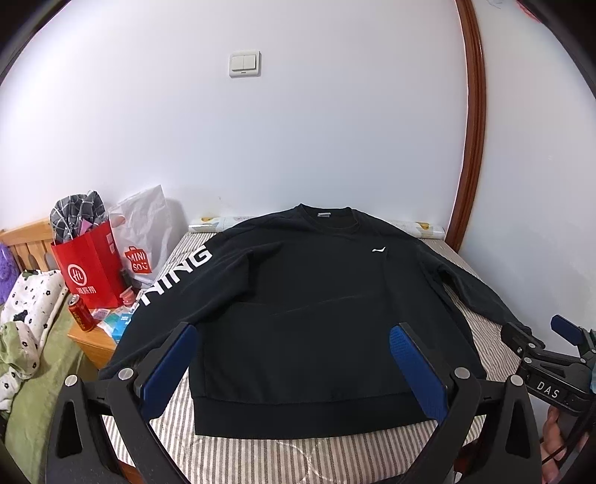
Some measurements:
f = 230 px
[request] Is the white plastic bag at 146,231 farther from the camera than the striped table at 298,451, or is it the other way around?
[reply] The white plastic bag
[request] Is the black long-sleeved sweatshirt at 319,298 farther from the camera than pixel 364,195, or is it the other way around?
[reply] Pixel 364,195
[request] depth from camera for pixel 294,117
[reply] Around 56.2 centimetres
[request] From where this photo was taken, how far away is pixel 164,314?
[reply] Around 38.0 centimetres
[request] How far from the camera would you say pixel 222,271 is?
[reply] Around 46.1 centimetres
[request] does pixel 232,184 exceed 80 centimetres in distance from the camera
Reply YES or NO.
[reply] NO
